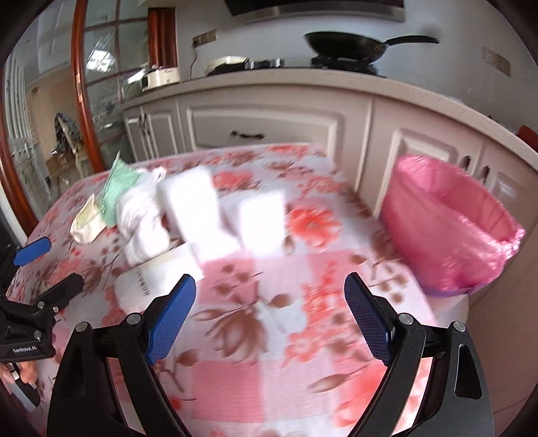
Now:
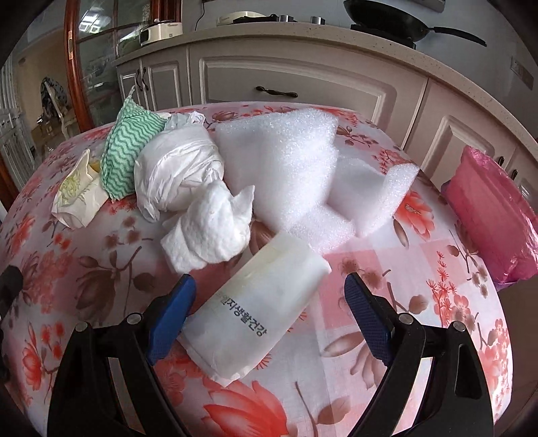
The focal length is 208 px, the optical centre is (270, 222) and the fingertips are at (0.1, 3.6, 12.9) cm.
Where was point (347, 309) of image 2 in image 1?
[214, 295]
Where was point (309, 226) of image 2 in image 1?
[203, 241]
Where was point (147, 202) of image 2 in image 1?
[122, 228]
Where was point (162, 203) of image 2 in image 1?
[128, 228]
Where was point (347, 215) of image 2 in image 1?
[236, 234]
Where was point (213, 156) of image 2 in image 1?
[152, 200]
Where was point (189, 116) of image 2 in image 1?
[152, 173]
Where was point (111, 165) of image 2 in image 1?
[105, 206]
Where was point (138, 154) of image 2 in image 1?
[118, 200]
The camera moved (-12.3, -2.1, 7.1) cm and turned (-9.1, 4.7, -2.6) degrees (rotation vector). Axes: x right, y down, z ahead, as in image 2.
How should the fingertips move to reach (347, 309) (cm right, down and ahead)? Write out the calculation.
In image 1: (214, 295)
Lens distortion: too large to triangulate
Depth by eye ≈ 12.3 cm
Right of the camera ≈ 5.2 cm
Down from the camera ≈ 5.9 cm
From the fingertips = (right, down, depth) − fingertips = (5.2, 5.9, 12.3) − (0.1, 3.6, 12.9) = (5.1, 2.3, -0.6) cm
Is that point where the fingertips would close? no
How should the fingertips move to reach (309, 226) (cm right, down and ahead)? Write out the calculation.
In image 1: (203, 241)
Lens distortion: small
Without the rotation = (203, 241) rotated by (9.1, -4.7, 2.6) degrees = (184, 204)
Shift in x = 184 − 309 = -125 px
Pixels from centre = 184 − 270 = -86 px
Depth = (focal length × move right − pixels from centre × move ahead) ÷ shift = (208 × (-12.3) − (-86) × 7.1) ÷ (-125) = (-2558.4 − (-610.6)) ÷ (-125) = -1947.8 ÷ (-125) = 15.6 cm
Right of the camera = (x − centre x) × depth ÷ focal length = (309 − 270) × 15.6 ÷ 208 = 2.9 cm
Down from the camera = (y − centre y) × depth ÷ focal length = (226 − 222) × 15.6 ÷ 208 = 0.3 cm
From the fingertips = (right, down, depth) − fingertips = (2.9, 0.3, 15.6) − (0.1, 3.6, 12.9) = (2.8, -3.3, 2.7) cm
Is that point where the fingertips would close? no
